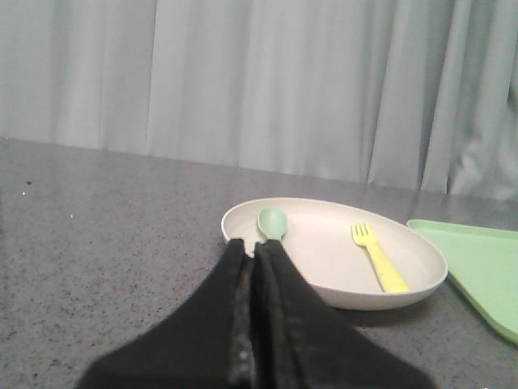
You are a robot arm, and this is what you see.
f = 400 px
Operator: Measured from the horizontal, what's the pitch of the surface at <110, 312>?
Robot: Approx. 0 deg.
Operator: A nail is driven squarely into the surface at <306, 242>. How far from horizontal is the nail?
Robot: Approx. 86 deg.
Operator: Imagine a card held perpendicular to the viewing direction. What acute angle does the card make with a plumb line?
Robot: Approx. 17 deg.
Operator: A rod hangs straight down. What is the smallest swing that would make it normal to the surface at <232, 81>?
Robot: Approx. 89 deg.
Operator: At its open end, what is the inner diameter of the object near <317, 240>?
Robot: Approx. 21.3 cm.
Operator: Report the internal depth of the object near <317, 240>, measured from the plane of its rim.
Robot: Approx. 2.7 cm.
